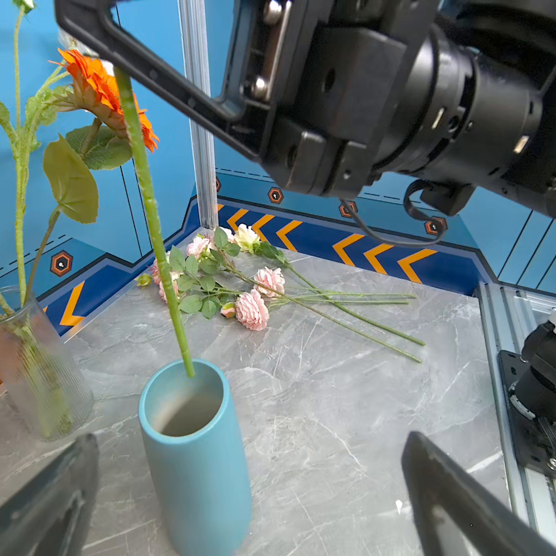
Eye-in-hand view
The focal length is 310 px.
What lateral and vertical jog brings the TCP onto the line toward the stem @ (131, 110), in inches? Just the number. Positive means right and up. [-1.9, 3.4]
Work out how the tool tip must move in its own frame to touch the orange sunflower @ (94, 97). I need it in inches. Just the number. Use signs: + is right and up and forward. [-5.4, 3.7, 10.2]
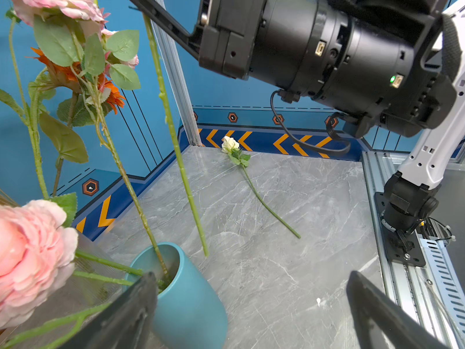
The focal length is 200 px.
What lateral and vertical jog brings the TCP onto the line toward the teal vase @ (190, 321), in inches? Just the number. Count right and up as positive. [-3.1, -7.5]
